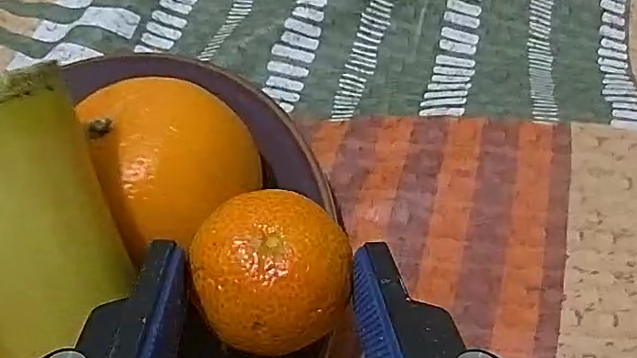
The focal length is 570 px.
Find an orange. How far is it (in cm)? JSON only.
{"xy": [268, 261], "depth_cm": 10.9}
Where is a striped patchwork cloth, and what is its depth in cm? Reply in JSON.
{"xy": [526, 5], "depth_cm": 22.5}
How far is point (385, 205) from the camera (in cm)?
17.0
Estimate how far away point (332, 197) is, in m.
0.160
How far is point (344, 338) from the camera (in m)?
0.143
